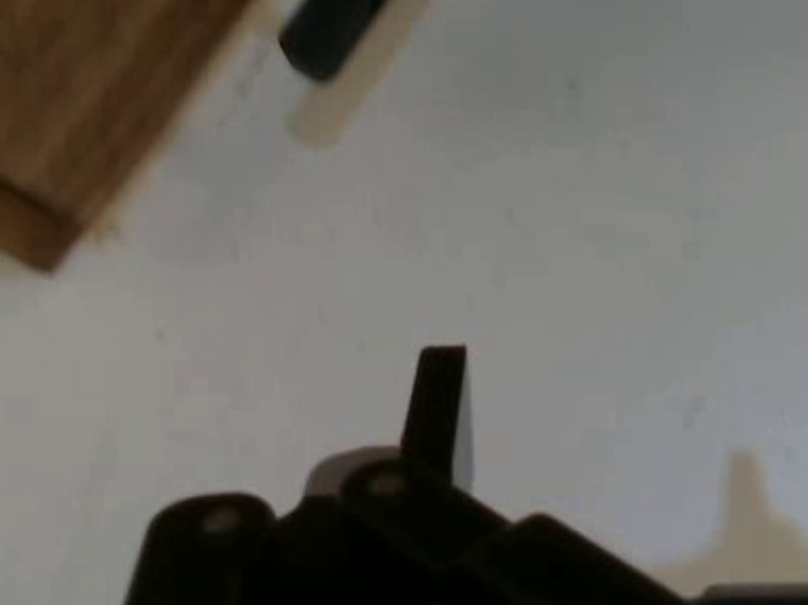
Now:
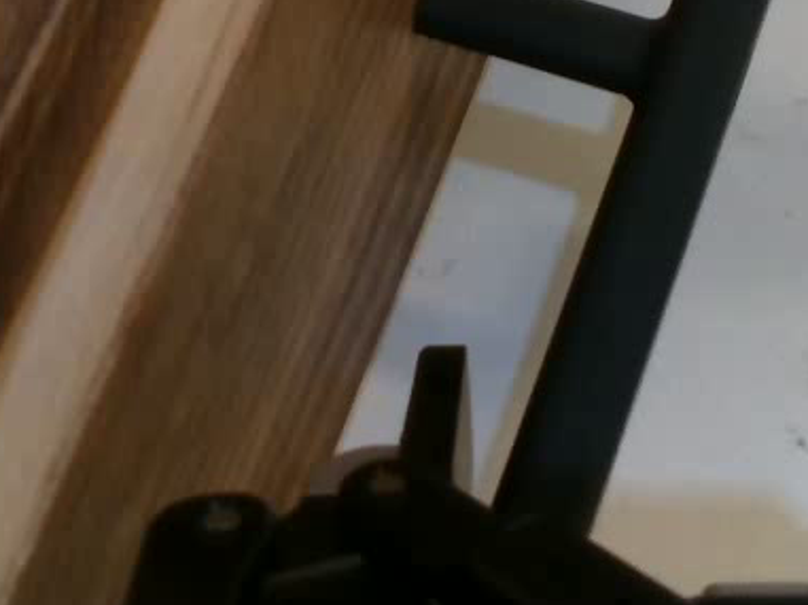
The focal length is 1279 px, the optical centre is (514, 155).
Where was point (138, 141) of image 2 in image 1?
out of view
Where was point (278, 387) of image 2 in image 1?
out of view
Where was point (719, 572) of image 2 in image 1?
out of view
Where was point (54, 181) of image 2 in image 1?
out of view
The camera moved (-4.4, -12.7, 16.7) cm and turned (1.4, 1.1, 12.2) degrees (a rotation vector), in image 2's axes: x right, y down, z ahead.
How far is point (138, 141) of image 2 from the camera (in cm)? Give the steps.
In image 1: out of view, so can't triangulate
Depth by eye: about 15.6 cm
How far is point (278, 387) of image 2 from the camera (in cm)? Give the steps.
In image 1: out of view, so can't triangulate
Depth by eye: about 21.1 cm
